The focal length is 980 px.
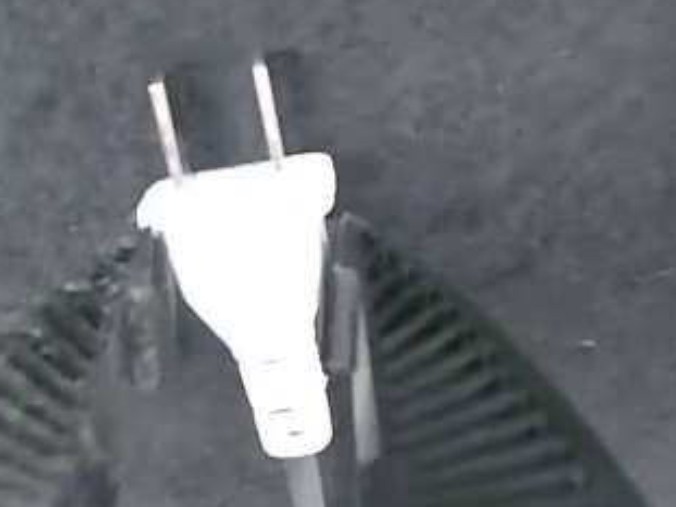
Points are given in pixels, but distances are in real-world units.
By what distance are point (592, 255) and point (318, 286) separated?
0.127ft

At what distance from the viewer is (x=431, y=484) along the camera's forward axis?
90 mm

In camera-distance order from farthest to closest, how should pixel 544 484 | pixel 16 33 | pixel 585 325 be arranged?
pixel 585 325, pixel 16 33, pixel 544 484

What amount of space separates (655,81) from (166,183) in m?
0.063

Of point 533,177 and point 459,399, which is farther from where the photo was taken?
point 533,177

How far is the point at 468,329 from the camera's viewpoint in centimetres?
11.0

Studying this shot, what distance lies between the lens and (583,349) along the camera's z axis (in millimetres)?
144

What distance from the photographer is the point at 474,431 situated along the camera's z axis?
0.315 ft

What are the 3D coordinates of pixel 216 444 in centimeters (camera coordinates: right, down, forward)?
(-1.8, 2.7, 14.6)

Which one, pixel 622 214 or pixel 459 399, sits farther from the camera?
pixel 622 214

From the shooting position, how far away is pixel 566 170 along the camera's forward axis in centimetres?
13.1

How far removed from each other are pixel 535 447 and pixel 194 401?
6.1 centimetres

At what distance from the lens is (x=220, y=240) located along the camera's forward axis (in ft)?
0.390

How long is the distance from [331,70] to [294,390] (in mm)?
41

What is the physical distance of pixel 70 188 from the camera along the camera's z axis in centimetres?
12.5

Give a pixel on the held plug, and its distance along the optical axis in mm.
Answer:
(229, 223), 118 mm

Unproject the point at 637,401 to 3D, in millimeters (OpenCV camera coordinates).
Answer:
(43, 21, 149)

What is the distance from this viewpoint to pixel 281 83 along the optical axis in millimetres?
121
